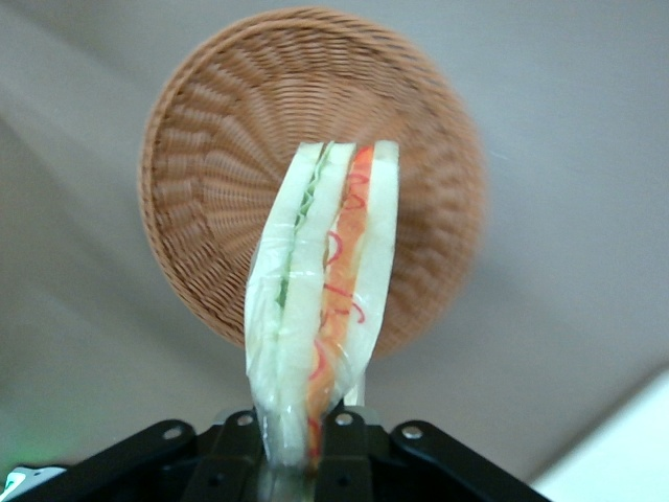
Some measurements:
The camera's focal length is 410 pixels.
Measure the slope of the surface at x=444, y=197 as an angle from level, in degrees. 53 degrees
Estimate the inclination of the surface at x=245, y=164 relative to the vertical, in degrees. 82 degrees
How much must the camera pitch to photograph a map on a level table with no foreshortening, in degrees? 18 degrees
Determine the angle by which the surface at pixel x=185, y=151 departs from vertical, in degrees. 37 degrees
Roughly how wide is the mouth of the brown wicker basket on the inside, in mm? 270 millimeters
